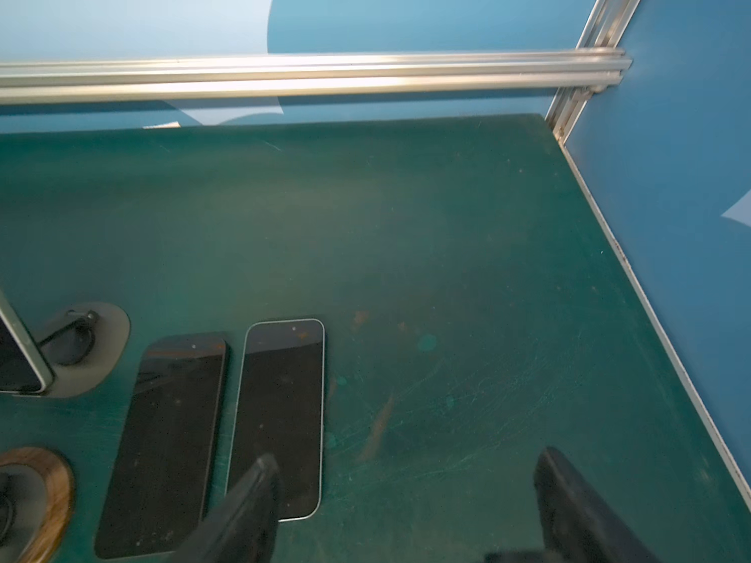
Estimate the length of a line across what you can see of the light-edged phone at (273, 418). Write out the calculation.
Real size ≈ 7.2 cm
Endpoints: (236, 416), (323, 421)
Apparent size = sqrt((323 - 236)^2 + (421 - 416)^2) = 87 px
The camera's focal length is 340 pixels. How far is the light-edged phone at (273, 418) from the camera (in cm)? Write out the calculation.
Distance = focal length * real size / apparent size = 340 * 7.2 / 87 = 28.1 cm
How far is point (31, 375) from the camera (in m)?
0.241
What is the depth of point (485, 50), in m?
0.428
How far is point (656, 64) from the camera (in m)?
0.380
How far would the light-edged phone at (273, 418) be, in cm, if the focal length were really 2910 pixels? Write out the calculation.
Distance = focal length * real size / apparent size = 2910 * 7.2 / 87 = 240.8 cm
